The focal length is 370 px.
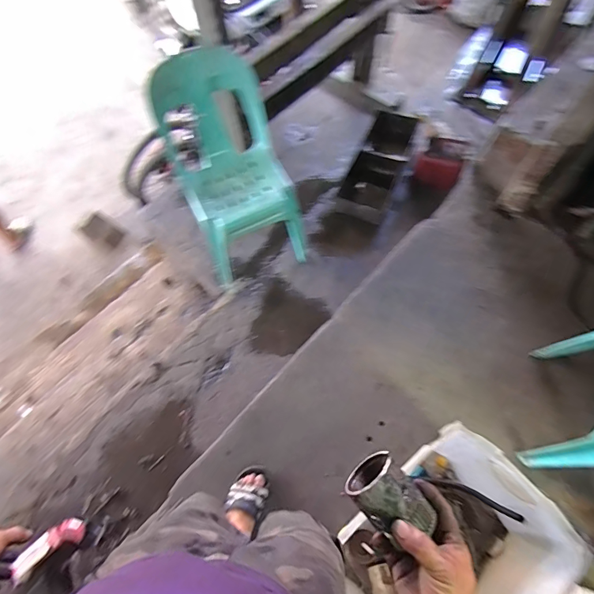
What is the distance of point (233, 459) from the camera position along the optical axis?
4.085 ft

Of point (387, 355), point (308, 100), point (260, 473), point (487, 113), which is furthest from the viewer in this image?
point (487, 113)

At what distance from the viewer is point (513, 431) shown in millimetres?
1278

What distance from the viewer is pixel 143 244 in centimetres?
265.2

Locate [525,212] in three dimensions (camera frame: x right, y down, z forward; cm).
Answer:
(99.7, -36.9, 162.8)

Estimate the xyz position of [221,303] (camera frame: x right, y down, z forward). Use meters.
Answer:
(-0.362, 0.029, 1.779)

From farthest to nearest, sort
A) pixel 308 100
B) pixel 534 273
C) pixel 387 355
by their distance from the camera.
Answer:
pixel 308 100 → pixel 534 273 → pixel 387 355

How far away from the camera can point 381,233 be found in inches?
75.00

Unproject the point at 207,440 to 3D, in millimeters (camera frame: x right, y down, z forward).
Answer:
(-372, 594, 1544)

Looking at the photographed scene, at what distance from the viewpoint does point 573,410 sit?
121.9 cm

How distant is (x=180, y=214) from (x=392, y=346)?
1.325m

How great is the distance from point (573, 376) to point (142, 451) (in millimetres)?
1626

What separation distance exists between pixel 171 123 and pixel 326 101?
3.005 ft

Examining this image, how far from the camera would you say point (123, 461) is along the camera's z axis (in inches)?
59.72

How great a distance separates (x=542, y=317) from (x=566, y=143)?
0.620 m

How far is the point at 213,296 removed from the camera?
6.603 ft

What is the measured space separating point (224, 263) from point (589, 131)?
55.63 inches

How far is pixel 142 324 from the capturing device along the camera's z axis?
1.980 m

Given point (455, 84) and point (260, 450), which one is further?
point (455, 84)

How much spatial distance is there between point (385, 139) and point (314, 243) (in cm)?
72.0

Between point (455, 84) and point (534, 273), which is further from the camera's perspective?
point (455, 84)

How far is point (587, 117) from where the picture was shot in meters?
1.208

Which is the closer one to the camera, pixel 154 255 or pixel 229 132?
pixel 229 132
